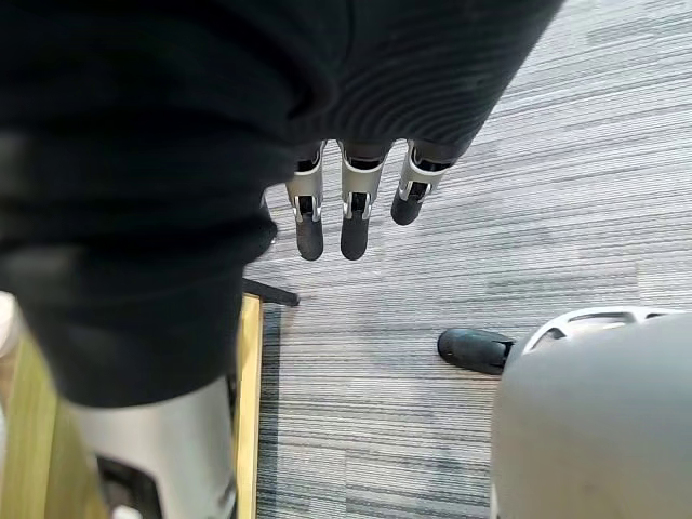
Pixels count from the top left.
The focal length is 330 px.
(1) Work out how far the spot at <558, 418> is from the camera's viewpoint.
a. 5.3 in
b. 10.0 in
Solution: a.
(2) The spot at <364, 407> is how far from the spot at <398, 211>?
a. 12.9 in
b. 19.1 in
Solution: b.
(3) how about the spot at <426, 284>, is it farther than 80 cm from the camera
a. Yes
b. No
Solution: b.
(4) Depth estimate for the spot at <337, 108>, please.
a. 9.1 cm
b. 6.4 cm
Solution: b.
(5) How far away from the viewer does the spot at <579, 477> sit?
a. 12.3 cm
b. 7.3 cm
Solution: a.
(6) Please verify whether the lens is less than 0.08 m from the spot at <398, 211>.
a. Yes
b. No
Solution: b.
